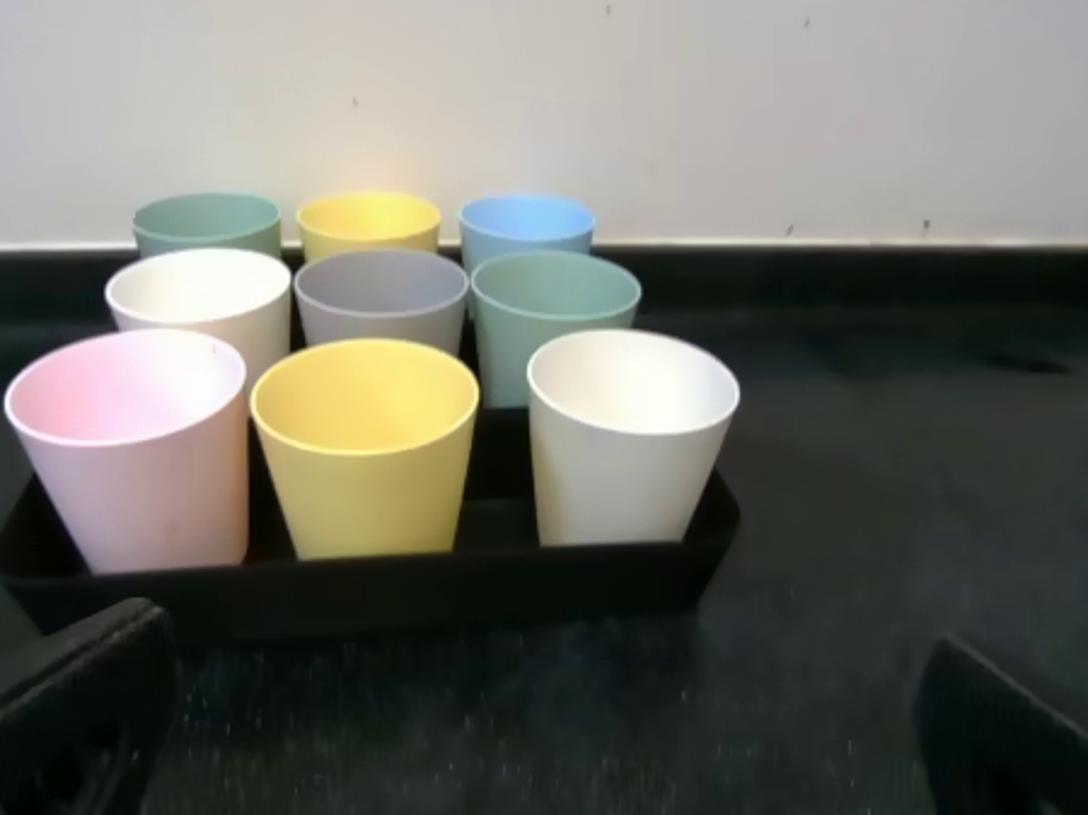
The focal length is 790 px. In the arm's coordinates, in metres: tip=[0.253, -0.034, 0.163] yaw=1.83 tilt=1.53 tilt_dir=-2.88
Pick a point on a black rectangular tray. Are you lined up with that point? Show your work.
Black rectangular tray: at (354, 588)
Spot straight below the gripper: below the picture
Offset right in the picture ≈ -0.056 m
Offset up in the picture ≈ 0.137 m
Picture right, in the arm's axes = (cos(yaw), sin(yaw)) = (cos(1.83), sin(1.83)) = (-0.256, 0.967)
Picture up, in the arm's axes = (-sin(yaw), cos(yaw)) = (-0.967, -0.256)
Move = offset right × picture right + offset up × picture up = -0.056 × (-0.256, 0.967) + 0.137 × (-0.967, -0.256) = (-0.118, -0.089) m
Goal = tip + move = (0.253, -0.034) + (-0.118, -0.089) = (0.135, -0.123) m
Distance to move = √((-0.118)² + (-0.089)²) = 0.148 m
Lined up (within 0.02 m)? 0.148 ≥ 0.02, so no
